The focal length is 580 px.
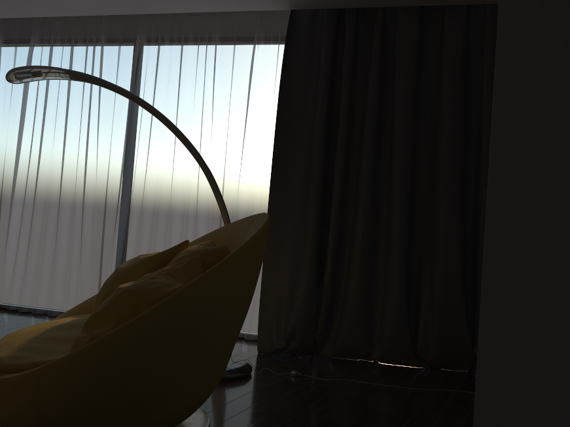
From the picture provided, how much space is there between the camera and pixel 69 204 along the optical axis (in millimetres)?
5354

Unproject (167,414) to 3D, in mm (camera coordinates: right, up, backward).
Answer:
(-431, -748, -2206)

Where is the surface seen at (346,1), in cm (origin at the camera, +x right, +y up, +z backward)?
(42, 145, -389)

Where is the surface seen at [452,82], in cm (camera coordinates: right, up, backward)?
(114, 89, -382)

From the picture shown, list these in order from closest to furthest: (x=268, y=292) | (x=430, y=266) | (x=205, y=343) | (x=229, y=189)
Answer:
1. (x=205, y=343)
2. (x=430, y=266)
3. (x=268, y=292)
4. (x=229, y=189)

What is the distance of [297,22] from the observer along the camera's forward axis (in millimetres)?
4319

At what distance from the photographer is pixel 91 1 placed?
14.6ft

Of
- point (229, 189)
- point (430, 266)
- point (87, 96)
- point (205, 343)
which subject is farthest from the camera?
point (87, 96)

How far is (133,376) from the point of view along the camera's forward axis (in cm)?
203

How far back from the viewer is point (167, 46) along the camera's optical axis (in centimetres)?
508

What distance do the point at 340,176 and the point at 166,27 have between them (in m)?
2.15

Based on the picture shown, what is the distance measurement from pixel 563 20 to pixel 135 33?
16.5 ft

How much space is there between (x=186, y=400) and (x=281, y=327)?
200 cm

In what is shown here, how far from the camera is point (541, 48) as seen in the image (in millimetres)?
638

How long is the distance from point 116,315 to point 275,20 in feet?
10.7

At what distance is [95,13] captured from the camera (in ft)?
15.4

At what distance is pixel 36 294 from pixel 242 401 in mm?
3003

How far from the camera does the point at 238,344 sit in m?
4.53

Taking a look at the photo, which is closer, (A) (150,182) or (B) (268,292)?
(B) (268,292)

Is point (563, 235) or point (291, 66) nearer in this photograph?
point (563, 235)

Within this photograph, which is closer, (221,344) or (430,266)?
(221,344)

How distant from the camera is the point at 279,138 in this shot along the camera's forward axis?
169 inches

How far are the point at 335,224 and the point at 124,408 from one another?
2318 mm
